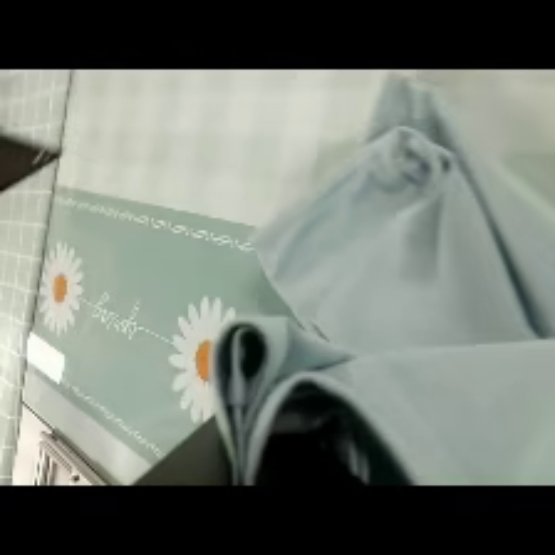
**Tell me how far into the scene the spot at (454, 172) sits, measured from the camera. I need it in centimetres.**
35.9 cm

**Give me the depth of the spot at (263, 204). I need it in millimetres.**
492 mm

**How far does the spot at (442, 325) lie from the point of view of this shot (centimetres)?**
36.3 cm

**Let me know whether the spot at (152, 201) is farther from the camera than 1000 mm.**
No

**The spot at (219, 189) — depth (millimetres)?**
537 mm

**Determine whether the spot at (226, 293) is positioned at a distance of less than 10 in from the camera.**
No

